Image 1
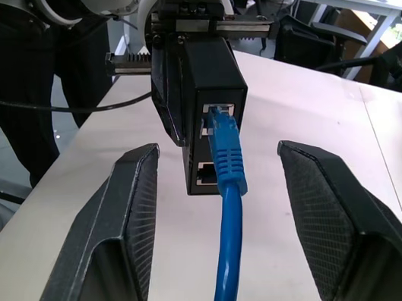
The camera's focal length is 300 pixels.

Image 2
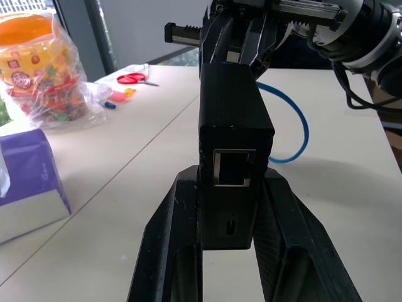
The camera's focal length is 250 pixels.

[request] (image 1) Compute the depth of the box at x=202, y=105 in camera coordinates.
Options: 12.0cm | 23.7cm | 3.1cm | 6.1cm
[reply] 12.0cm
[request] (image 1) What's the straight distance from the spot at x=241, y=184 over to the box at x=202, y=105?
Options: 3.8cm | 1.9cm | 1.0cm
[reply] 3.8cm
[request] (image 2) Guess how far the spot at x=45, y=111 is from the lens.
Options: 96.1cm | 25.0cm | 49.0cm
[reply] 49.0cm
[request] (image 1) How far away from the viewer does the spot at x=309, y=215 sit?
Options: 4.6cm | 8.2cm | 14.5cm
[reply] 8.2cm
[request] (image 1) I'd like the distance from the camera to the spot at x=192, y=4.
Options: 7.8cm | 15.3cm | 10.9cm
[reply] 15.3cm
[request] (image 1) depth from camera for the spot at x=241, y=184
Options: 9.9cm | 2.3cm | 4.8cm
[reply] 9.9cm
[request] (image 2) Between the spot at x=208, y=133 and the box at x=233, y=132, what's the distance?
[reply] 0.7cm
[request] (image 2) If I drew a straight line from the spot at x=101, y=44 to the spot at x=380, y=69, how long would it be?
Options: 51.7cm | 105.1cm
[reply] 105.1cm
